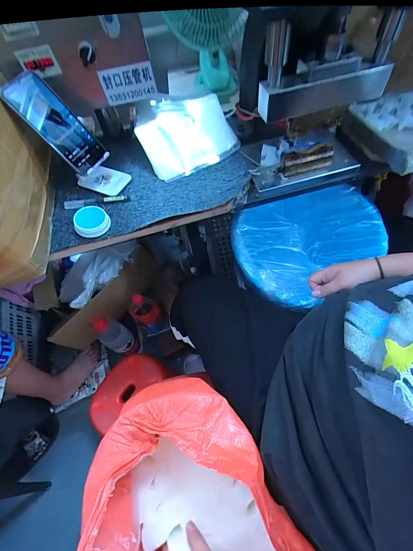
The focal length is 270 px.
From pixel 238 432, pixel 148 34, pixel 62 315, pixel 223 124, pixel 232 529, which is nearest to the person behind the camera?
pixel 238 432

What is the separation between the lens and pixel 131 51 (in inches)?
21.00

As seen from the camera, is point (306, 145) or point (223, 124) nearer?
point (306, 145)

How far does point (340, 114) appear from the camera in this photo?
430 mm

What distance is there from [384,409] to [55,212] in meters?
0.619

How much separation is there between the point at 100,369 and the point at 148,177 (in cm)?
78.7

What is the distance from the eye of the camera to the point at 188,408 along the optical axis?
43.7 cm

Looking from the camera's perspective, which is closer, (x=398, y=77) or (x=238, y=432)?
(x=238, y=432)

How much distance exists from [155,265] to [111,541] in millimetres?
782

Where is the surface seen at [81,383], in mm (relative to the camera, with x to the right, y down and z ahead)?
(-458, 396, 1002)

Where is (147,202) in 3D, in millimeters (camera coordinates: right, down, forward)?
(-119, -147, 544)

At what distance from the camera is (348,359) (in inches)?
11.25

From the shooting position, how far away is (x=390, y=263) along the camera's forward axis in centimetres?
44.6

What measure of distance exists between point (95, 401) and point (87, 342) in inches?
7.93

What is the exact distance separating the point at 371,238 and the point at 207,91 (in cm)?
60.2

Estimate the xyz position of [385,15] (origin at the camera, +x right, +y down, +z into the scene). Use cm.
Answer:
(23.4, -33.9, 33.1)

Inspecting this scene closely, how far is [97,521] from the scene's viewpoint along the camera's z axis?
34.3 cm

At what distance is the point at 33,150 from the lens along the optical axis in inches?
20.34

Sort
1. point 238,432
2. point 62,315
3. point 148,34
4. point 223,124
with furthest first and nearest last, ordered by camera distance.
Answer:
point 62,315, point 148,34, point 223,124, point 238,432

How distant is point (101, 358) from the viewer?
42.19 inches

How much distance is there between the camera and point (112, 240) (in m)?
0.516

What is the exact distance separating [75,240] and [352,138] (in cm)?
63.7

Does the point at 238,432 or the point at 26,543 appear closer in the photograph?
the point at 238,432
